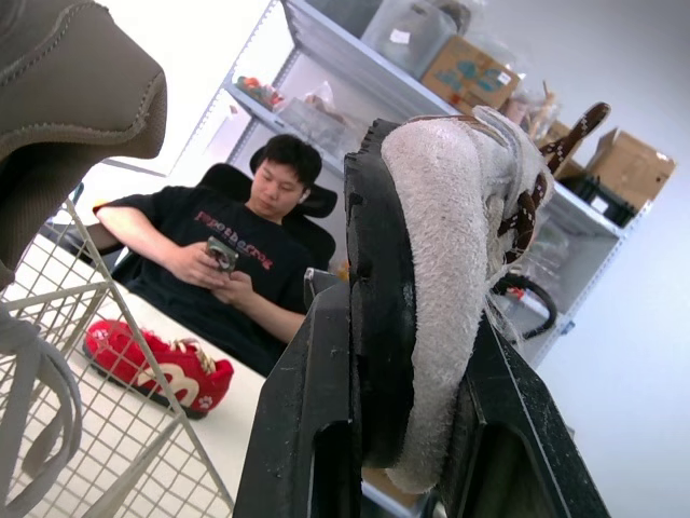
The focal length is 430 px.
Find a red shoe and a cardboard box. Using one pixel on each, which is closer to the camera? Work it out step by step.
Red shoe: at (197, 378), depth ≈ 46.4 cm
Cardboard box: at (485, 75), depth ≈ 135.4 cm
Depths: 46.4 < 135.4
Closer to the camera: red shoe
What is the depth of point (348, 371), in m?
0.06
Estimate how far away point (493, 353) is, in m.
0.07
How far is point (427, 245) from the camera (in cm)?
6.4
